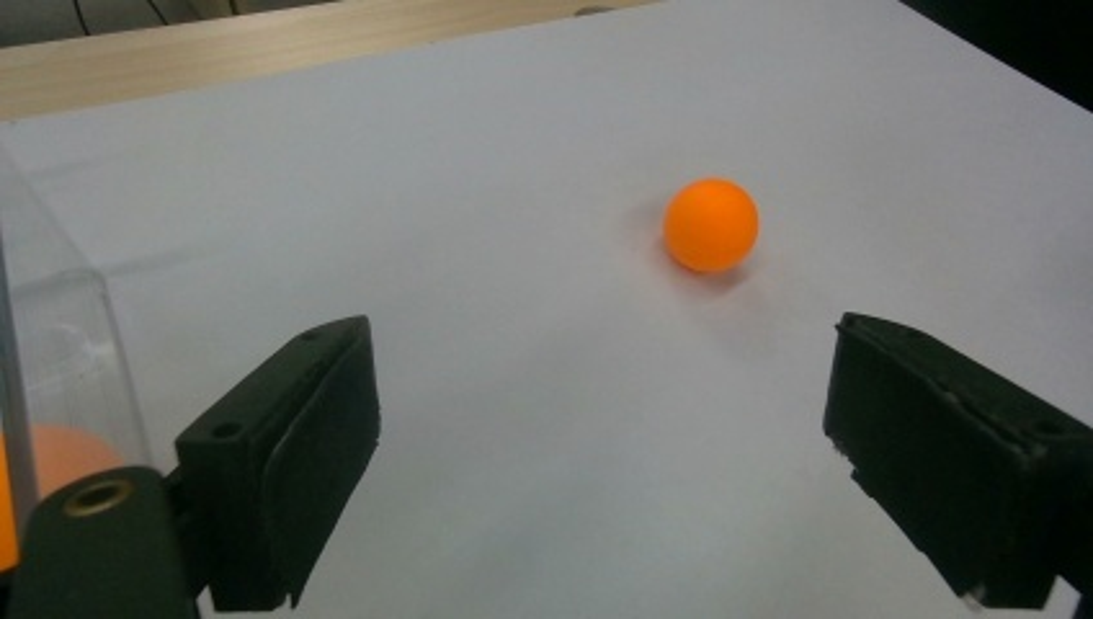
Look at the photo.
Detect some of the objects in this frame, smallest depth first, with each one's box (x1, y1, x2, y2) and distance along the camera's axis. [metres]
orange ball: [0, 426, 124, 573], 0.164 m
clear plastic container: [0, 147, 150, 529], 0.173 m
orange ball: [663, 178, 760, 273], 0.225 m

